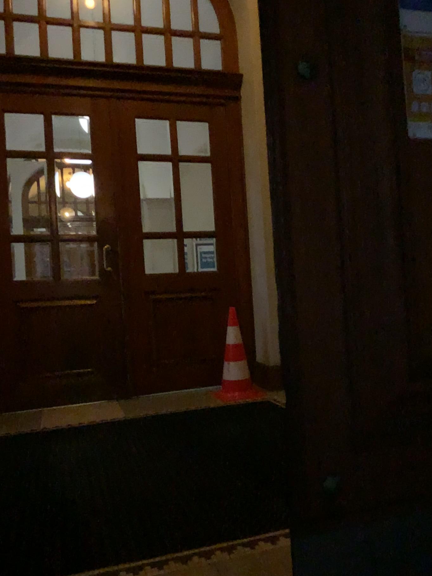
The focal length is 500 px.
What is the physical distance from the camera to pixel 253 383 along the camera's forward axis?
4.62 m

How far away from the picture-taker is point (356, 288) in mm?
1355

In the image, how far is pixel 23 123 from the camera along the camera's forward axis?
4201mm

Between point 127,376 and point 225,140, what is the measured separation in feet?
7.66

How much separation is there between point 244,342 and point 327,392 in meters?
3.43

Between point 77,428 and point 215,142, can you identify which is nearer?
point 77,428

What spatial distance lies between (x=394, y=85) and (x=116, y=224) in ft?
10.8

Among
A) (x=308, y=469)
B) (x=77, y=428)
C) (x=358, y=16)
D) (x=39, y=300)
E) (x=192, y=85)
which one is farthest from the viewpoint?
(x=192, y=85)

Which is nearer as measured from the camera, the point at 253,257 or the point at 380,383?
the point at 380,383

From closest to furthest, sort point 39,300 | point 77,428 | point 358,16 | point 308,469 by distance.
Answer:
1. point 308,469
2. point 358,16
3. point 77,428
4. point 39,300

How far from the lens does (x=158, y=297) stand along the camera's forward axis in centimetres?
451

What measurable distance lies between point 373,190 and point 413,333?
1.34ft

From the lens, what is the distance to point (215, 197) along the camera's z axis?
4.75 m

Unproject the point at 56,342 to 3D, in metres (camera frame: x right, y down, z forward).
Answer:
(-1.34, 0.46, 4.23)

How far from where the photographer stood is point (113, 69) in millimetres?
4357

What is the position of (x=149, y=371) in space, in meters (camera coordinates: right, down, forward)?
(-0.59, 0.74, 4.46)

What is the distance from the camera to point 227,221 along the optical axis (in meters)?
4.68

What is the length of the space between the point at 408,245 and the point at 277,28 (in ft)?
2.21

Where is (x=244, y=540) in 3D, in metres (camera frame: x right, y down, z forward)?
(0.10, 0.88, 1.76)

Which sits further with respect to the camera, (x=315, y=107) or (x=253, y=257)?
(x=253, y=257)

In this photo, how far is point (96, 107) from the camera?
436 cm

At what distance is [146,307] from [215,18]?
2.74 m

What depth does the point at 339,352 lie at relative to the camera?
134 centimetres
